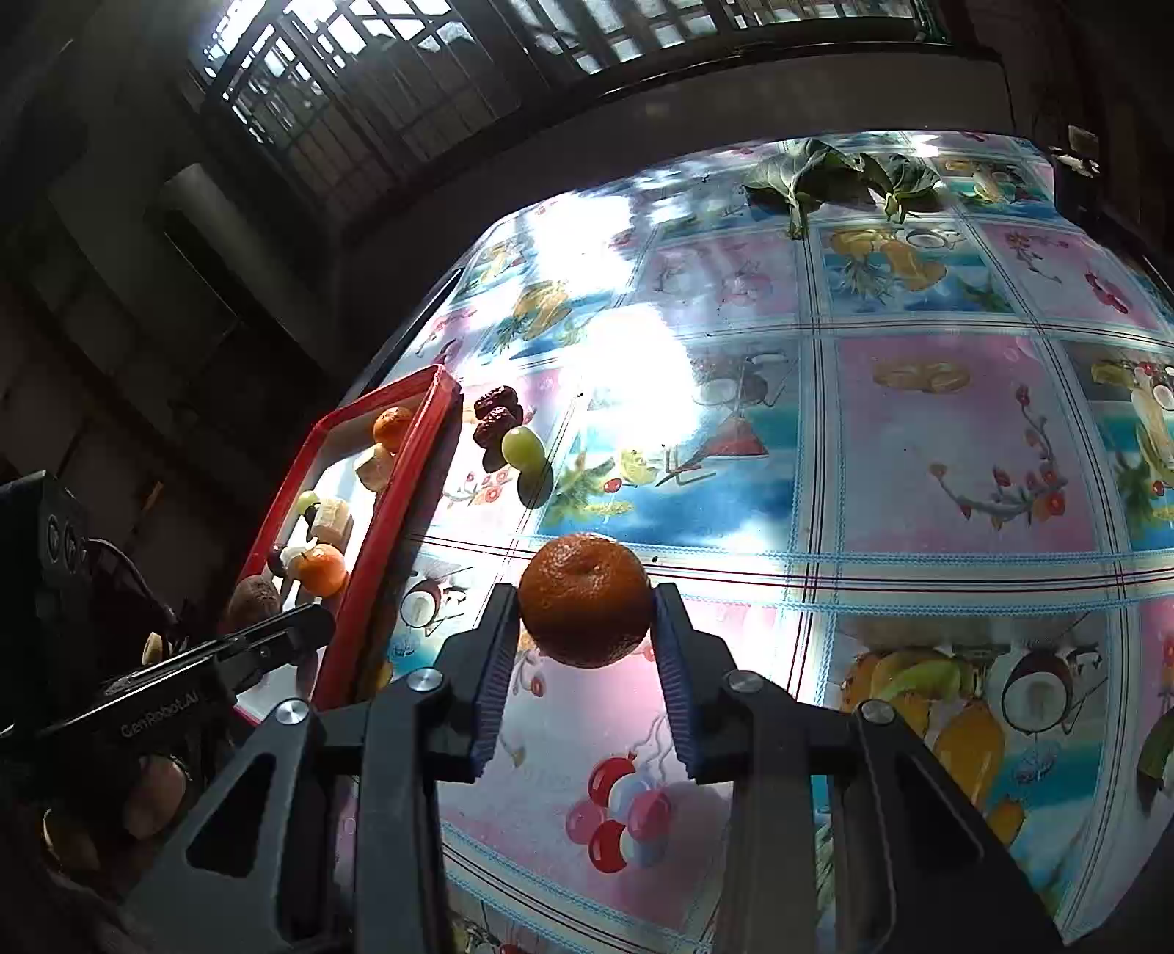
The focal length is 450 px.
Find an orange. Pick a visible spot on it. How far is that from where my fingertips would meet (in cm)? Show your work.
Where the fingertips would meet: at (585, 608), depth ≈ 12.9 cm
Orange: at (585, 594), depth ≈ 11.1 cm
Ahead = object depth - fingertip depth = 11.1 - 12.9 = -1.8 cm
Right of the fingertips ≈ 0.0 cm
Down from the fingertips ≈ -0.9 cm
Straight-line distance = √(ahead² + right² + down²) = √((-1.8)² + 0.0² + (-0.9)²) = 2.0 cm
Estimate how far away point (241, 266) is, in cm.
131.7
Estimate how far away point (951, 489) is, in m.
0.138
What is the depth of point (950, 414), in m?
0.153
